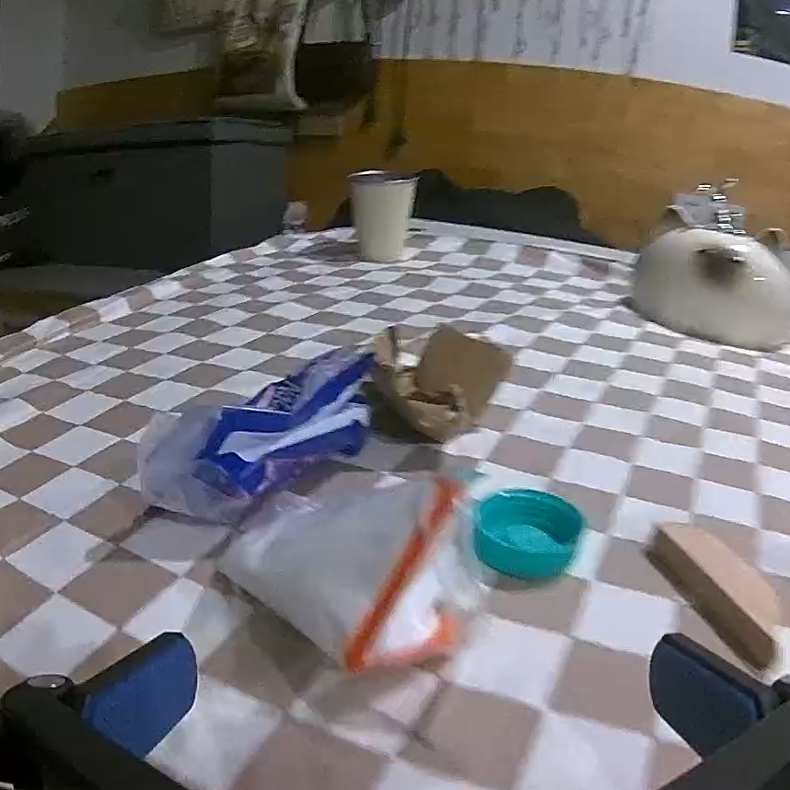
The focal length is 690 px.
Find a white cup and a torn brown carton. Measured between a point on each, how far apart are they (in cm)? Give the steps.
White cup: pixel (384, 214), depth ~ 76.2 cm
Torn brown carton: pixel (439, 384), depth ~ 38.5 cm
Gap across the image ~ 26.1 cm
Depth gap = 76.2 - 38.5 = 37.7 cm
Distance = sqrt(gap across the image**2 + depth gap**2) = sqrt(26.1**2 + 37.7**2) = 45.9 cm
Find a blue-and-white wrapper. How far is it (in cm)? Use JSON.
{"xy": [269, 444], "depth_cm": 28.8}
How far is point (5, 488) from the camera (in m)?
0.32
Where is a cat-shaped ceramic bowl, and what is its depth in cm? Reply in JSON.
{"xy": [715, 283], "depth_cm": 59.4}
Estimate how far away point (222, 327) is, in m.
0.56
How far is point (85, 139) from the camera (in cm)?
150.1
